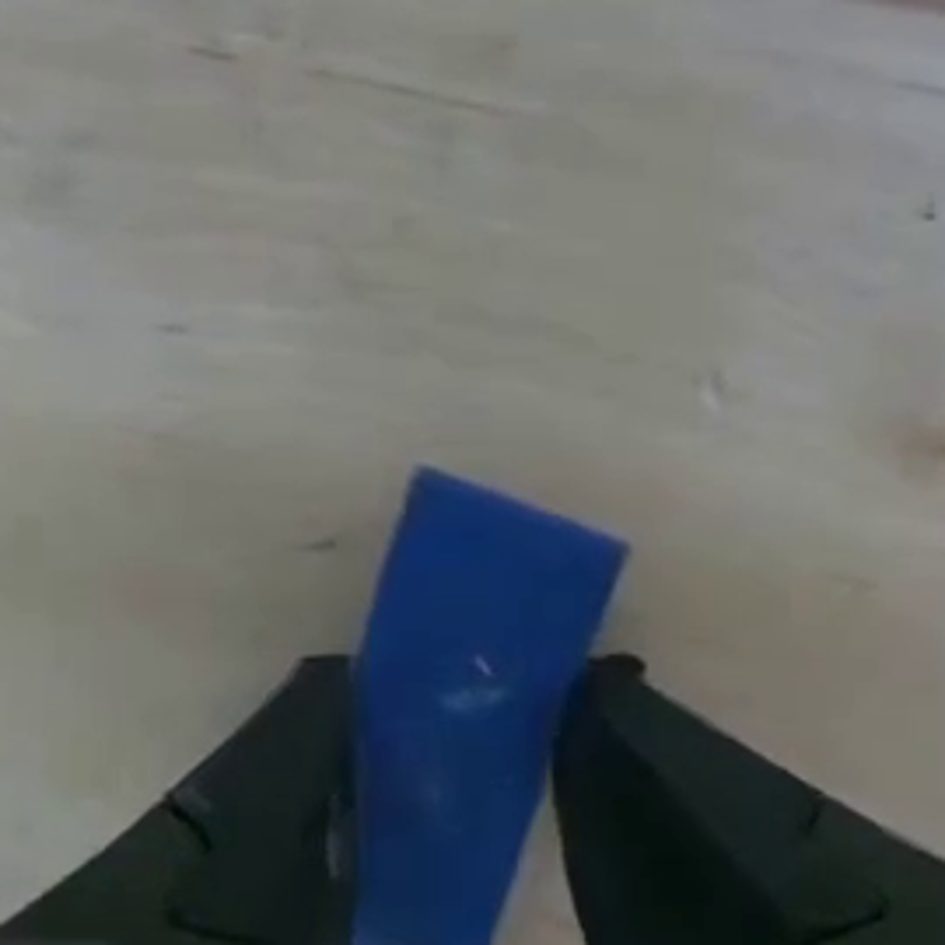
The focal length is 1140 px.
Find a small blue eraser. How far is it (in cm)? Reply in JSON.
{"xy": [498, 579], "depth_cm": 8.8}
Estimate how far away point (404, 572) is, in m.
0.09
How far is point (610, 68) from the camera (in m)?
0.08
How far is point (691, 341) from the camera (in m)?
0.09
